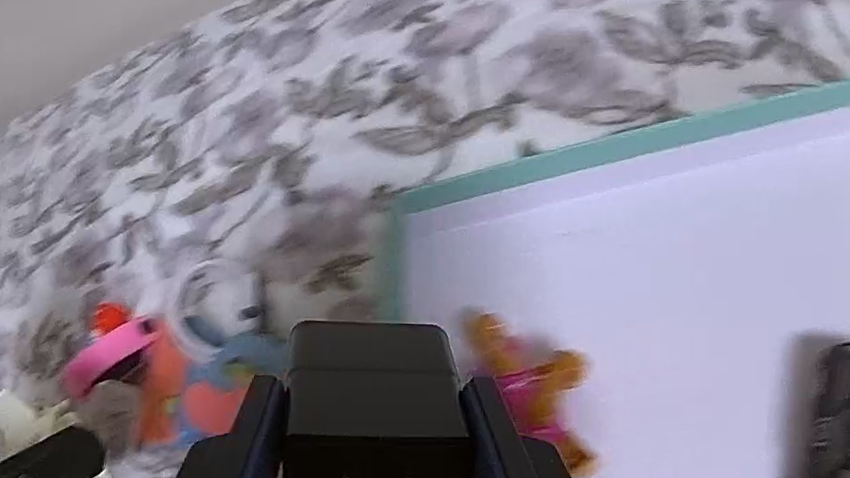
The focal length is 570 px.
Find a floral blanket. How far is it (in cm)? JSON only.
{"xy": [261, 136], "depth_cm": 36.5}
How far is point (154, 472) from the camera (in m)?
0.264
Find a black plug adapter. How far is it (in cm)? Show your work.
Position in the image: (379, 451)
Endpoints: (286, 428), (468, 434)
Size in the image = sqrt((468 - 286)^2 + (434 - 428)^2) = 182 px
Actual size: about 3.4 cm
Depth = focal length * actual size / size in the image = 570 * 3.4 / 182 = 10.6 cm
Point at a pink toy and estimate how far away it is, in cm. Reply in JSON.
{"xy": [118, 356], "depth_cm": 26.5}
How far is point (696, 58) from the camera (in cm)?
24.1
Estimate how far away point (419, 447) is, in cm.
9.9
